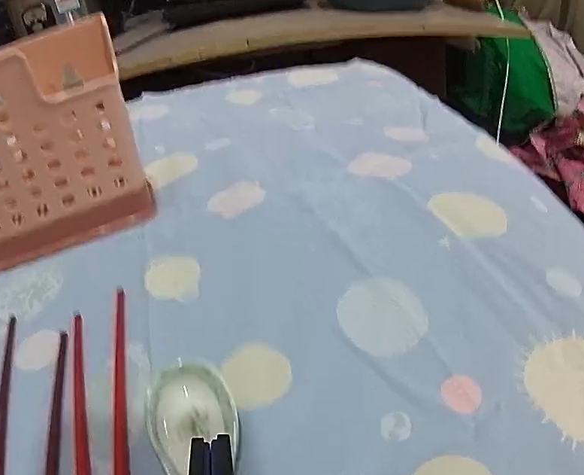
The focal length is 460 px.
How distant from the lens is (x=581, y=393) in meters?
0.184

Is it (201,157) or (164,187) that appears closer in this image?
(164,187)

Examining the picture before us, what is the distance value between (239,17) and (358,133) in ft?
1.891

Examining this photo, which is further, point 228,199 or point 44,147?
point 228,199

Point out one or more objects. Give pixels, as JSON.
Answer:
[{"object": "white ceramic spoon", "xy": [186, 411]}]

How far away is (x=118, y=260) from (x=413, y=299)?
0.182 metres

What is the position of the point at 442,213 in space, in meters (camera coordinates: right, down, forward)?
(0.099, -0.019, 0.298)

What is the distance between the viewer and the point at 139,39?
837mm

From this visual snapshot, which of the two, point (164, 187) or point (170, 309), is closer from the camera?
point (170, 309)

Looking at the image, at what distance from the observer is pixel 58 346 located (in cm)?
22.9

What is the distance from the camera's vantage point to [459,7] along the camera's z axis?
84.1 centimetres

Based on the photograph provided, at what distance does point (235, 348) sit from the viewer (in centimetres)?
21.9

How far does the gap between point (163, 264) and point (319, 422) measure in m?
0.143

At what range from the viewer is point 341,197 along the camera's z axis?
12.50 inches

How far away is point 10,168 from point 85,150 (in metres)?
0.051

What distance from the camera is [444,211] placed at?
0.299 metres

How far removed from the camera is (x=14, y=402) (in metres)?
0.200

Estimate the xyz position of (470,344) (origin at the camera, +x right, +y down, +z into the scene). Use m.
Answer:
(0.089, 0.048, 0.212)
